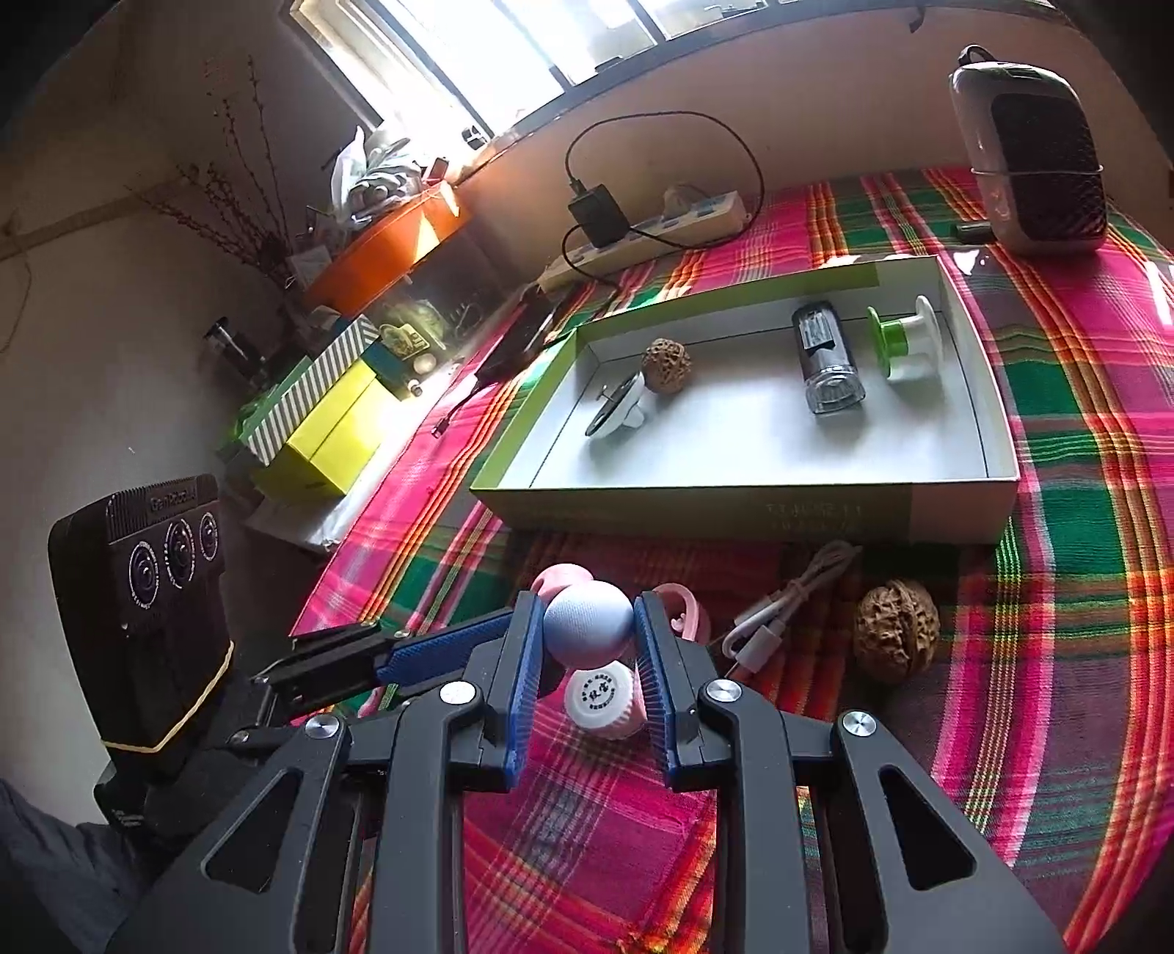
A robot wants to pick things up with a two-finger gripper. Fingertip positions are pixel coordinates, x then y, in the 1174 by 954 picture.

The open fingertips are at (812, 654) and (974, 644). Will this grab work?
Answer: Yes

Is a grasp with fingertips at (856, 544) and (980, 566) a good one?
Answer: No

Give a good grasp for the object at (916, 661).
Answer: [[822, 632], [966, 647]]

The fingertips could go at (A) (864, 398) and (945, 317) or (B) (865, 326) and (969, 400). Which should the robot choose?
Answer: B

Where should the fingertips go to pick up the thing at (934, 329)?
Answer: [[858, 363], [953, 351]]

